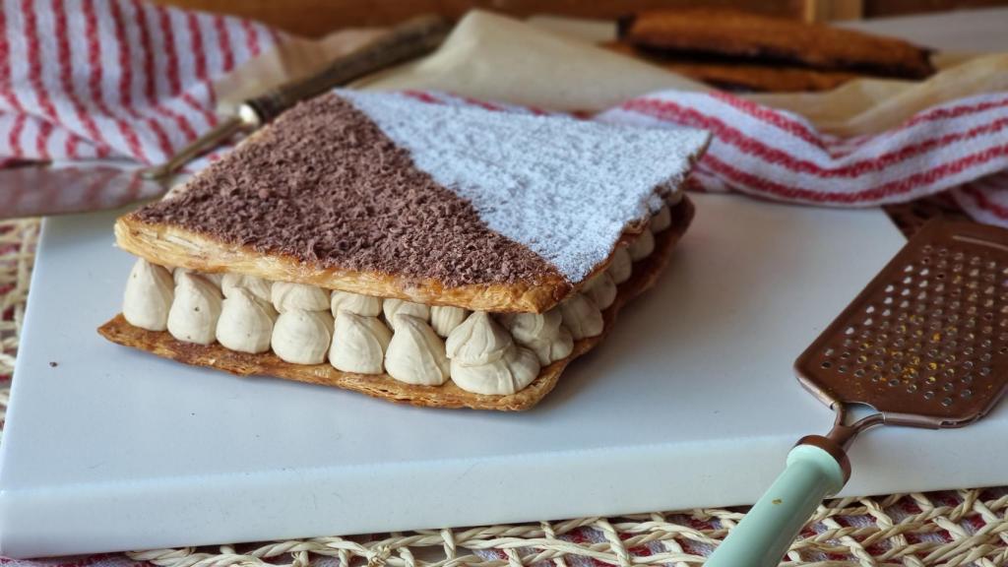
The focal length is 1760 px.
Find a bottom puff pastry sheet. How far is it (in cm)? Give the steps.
Location: (384, 380)
Edges: (110, 340), (659, 276)
Size in pixels = √((659 − 110)² + (340 − 276)²) = 553 px
True size ≈ 19.2 cm
Depth = focal length × true size ÷ size in pixels = 1760 × 19.2 ÷ 553 = 61.1 cm
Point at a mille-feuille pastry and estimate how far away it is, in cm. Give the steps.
Location: (408, 247)
Edges: (130, 283), (689, 217)
Size in pixels = √((689 − 130)² + (283 − 217)²) = 563 px
True size ≈ 19.7 cm
Depth = focal length × true size ÷ size in pixels = 1760 × 19.7 ÷ 563 = 61.6 cm
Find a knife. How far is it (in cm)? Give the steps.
Location: (317, 84)
Edges: (144, 171), (447, 21)
Size in pixels = √((447 − 144)² + (171 − 21)²) = 338 px
True size ≈ 16.6 cm
Depth = focal length × true size ÷ size in pixels = 1760 × 16.6 ÷ 338 = 86.4 cm
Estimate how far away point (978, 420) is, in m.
0.588
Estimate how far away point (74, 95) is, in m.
0.830
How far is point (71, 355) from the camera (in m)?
0.637
